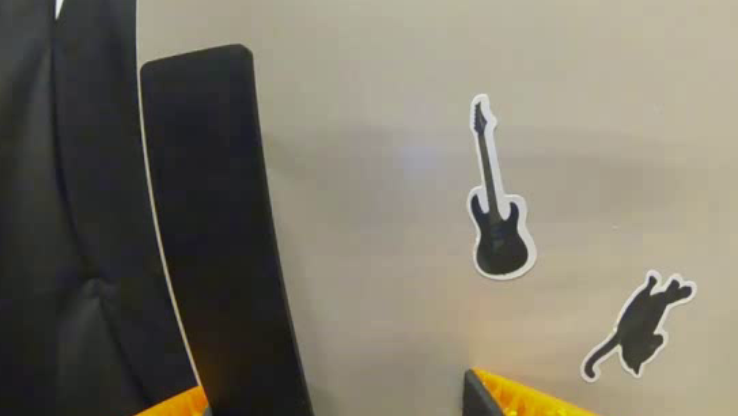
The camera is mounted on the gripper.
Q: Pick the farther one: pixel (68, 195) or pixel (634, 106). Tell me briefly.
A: Pixel (68, 195), I'd say.
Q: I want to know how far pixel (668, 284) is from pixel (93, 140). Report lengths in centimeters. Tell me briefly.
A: Straight line: 108.0 cm.
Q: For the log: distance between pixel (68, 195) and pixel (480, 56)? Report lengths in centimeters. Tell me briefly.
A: 107.2 cm
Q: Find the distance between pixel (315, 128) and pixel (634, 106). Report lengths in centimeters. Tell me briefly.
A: That's roughly 11.3 cm.
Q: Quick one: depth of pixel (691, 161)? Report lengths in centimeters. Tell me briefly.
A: Close to 13.5 cm.
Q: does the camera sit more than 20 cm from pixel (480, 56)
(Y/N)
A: N
